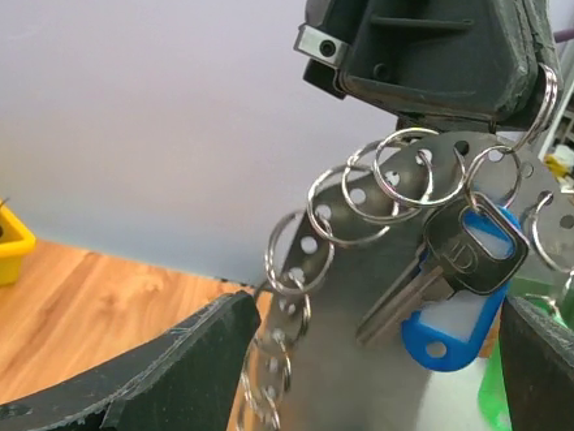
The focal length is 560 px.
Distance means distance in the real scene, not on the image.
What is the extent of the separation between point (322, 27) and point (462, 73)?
6.7 centimetres

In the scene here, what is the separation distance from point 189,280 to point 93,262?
0.126 meters

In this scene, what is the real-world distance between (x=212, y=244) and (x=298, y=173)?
0.175 meters

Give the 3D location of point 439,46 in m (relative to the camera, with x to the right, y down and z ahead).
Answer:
(0.046, -0.051, 0.166)

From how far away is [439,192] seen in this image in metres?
0.154

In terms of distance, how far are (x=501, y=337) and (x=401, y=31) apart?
0.335 feet

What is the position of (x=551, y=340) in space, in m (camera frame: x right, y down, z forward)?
(0.051, 0.024, 0.102)

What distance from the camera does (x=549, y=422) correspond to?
0.099 metres

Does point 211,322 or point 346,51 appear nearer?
point 211,322

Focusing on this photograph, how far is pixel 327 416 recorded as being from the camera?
0.538ft

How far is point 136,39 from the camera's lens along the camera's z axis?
0.770m

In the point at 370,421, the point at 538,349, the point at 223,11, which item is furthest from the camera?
the point at 223,11

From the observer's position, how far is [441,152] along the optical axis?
155 mm

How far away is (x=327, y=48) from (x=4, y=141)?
2.450ft

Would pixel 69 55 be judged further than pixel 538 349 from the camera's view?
Yes

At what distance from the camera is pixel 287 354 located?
16.5cm

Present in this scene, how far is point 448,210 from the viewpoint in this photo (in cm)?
14.9

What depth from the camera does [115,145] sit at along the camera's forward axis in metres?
0.830

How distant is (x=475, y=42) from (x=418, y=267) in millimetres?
63

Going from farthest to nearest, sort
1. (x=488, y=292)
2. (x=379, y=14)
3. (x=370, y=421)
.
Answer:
(x=379, y=14) > (x=370, y=421) > (x=488, y=292)

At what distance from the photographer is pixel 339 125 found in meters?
0.803

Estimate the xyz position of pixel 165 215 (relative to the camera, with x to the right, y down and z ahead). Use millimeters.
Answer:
(-175, 1, 873)

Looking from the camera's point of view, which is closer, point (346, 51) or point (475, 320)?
point (475, 320)
